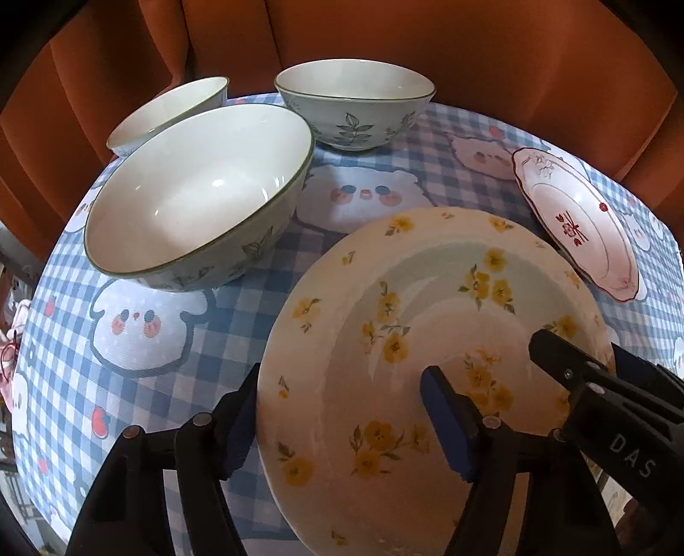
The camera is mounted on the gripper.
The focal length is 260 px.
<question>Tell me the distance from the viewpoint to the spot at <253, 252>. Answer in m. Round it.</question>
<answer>About 0.10 metres.</answer>
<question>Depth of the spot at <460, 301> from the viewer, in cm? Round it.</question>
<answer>About 13 centimetres.</answer>
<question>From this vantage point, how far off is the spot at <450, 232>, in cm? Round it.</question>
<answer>Estimated at 13 centimetres.</answer>
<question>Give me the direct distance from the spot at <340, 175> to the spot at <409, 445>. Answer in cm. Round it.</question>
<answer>Just about 19 centimetres.</answer>
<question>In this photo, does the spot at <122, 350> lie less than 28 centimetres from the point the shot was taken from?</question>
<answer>Yes</answer>
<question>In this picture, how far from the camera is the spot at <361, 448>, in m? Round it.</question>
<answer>It's roughly 0.10 metres from the lens.</answer>
